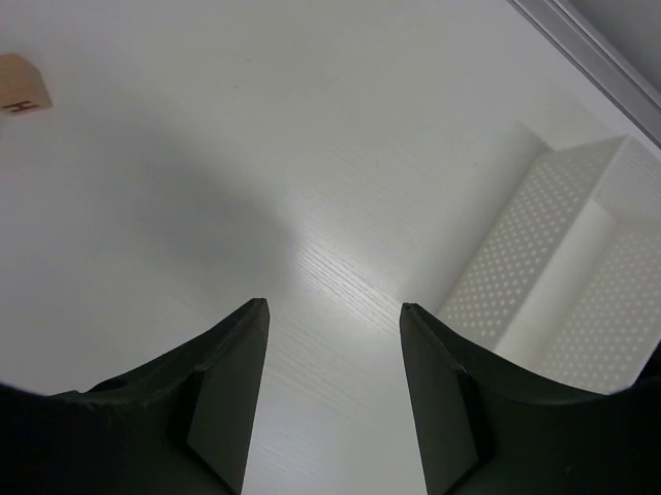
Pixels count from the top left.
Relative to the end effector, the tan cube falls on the left.
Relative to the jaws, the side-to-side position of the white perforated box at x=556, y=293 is 224 mm to the right.
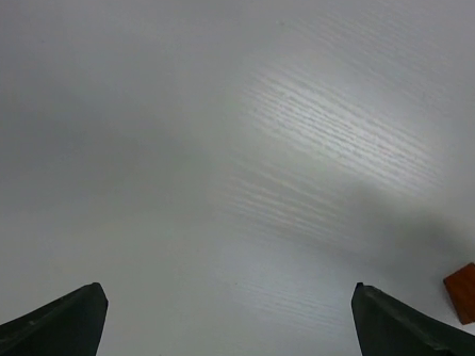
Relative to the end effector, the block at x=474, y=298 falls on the right.
